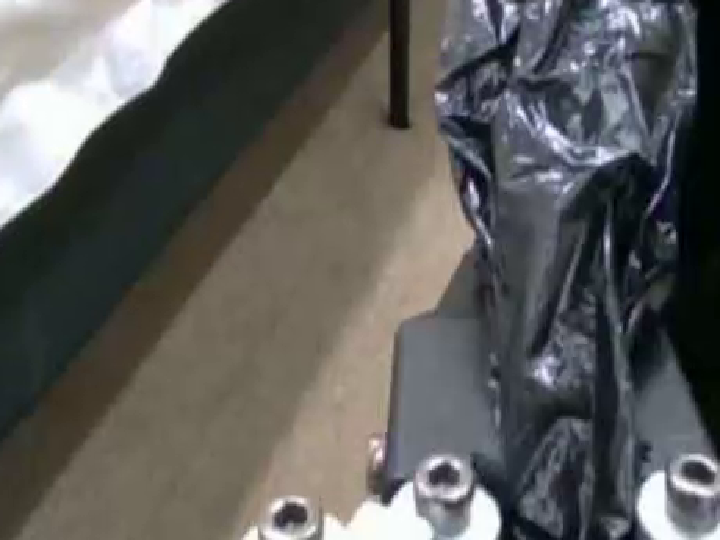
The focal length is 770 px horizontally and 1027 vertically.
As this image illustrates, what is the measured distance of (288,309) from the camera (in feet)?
2.547

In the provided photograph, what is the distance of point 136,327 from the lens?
2.494 feet

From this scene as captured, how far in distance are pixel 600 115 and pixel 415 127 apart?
90.6 cm

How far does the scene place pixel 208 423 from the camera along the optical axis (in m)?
0.682

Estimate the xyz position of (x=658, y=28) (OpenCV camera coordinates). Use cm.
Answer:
(4.4, -2.7, 10.9)

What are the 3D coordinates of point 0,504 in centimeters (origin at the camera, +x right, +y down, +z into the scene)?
(-28.1, 14.0, 63.4)

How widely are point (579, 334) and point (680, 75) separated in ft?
0.117

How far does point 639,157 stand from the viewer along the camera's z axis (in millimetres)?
102

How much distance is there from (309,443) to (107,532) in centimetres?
16.5

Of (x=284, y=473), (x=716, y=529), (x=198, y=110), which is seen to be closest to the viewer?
(x=716, y=529)

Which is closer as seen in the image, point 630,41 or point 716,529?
point 716,529

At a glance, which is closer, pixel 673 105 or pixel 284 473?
pixel 673 105

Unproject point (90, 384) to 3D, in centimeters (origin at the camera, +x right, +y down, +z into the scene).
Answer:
(-23.9, 7.8, 71.6)

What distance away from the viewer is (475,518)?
9.3 cm

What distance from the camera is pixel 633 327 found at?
10.5 cm

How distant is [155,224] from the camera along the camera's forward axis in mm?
473

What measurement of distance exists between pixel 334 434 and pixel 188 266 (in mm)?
240

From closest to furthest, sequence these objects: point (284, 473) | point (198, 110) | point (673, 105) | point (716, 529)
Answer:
point (716, 529), point (673, 105), point (198, 110), point (284, 473)

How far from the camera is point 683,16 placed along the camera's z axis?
0.368ft

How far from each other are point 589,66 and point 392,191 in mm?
798

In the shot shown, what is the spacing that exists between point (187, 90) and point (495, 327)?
39.2cm

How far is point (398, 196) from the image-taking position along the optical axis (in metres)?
0.899
